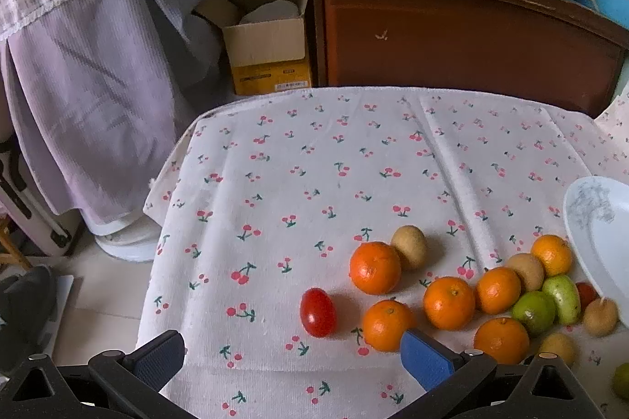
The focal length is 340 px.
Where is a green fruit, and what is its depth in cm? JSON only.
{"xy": [535, 309], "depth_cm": 16.7}
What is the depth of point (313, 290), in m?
0.202
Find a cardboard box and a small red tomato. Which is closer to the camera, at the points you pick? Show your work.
Cardboard box: at (268, 53), depth ≈ 46.5 cm
Small red tomato: at (319, 321), depth ≈ 19.0 cm
Compare the depths: 19.0 < 46.5
Answer: small red tomato
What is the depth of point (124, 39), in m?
0.361
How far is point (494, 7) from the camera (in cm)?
26.5
